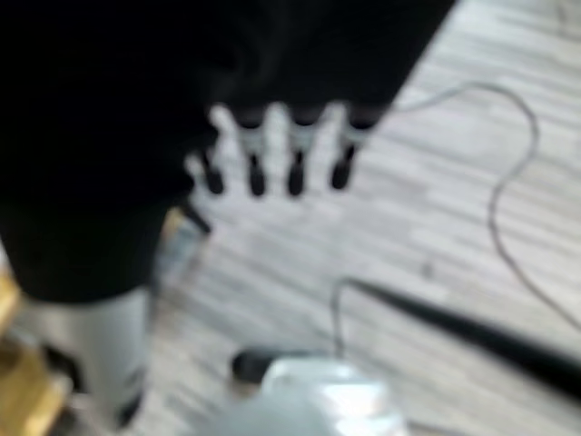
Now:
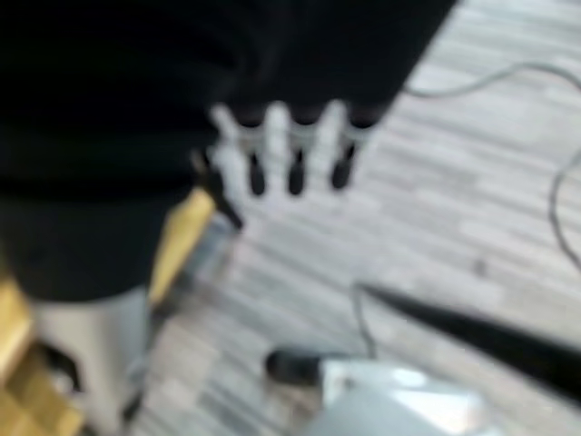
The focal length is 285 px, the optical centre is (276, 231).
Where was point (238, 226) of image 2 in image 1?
[206, 232]
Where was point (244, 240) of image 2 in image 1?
[212, 245]
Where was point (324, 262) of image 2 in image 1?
[289, 266]
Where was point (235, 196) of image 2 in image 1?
[203, 203]
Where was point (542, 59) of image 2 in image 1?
[489, 79]
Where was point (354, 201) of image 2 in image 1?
[317, 208]
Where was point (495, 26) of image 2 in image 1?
[448, 46]
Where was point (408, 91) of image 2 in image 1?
hidden
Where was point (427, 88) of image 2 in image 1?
hidden
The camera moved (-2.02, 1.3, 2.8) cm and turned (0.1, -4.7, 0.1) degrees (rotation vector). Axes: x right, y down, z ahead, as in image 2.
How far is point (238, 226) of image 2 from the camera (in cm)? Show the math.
Same point in image 1: (206, 232)
Lens distortion: small
Without the rotation = (206, 232) rotated by (-0.1, 4.7, -0.1) degrees = (230, 233)
Parallax in x = 230 - 238 = -8 px, too small to triangulate
Depth by eye ≈ 62.1 cm
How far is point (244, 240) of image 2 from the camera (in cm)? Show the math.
Same point in image 1: (212, 245)
Lens distortion: small
Without the rotation = (212, 245) rotated by (-0.1, 4.7, -0.1) degrees = (236, 245)
Parallax in x = 236 - 244 = -8 px, too small to triangulate
Depth by eye ≈ 63.4 cm
